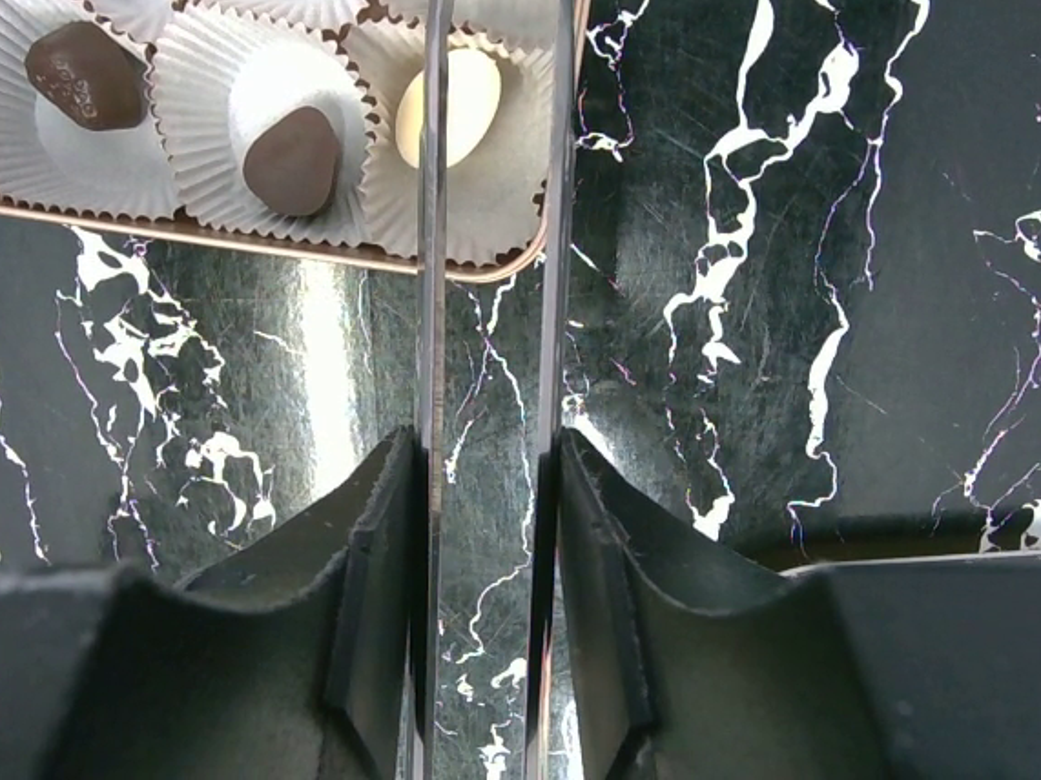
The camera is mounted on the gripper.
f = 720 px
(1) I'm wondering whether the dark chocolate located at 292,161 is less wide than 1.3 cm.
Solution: No
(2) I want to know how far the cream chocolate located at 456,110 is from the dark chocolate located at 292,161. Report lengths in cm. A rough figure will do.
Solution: About 5 cm, straight-line.
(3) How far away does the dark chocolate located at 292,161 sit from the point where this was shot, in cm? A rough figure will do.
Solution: Roughly 22 cm.
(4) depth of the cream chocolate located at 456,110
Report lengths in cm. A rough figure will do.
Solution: The camera is 22 cm from the cream chocolate located at 456,110.
